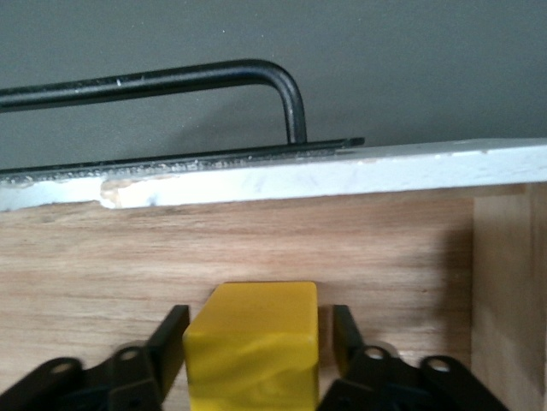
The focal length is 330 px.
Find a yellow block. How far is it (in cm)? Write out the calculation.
Position in the image: (252, 342)
Endpoints: (184, 347), (318, 345)
Size in pixels = √((318 - 184)² + (347 - 345)²) = 134 px
Real size ≈ 4.9 cm
Depth = focal length × real size / size in pixels = 330 × 4.9 / 134 = 12.1 cm
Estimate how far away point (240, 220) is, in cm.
15.4
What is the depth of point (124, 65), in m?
0.256
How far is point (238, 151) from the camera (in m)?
0.117
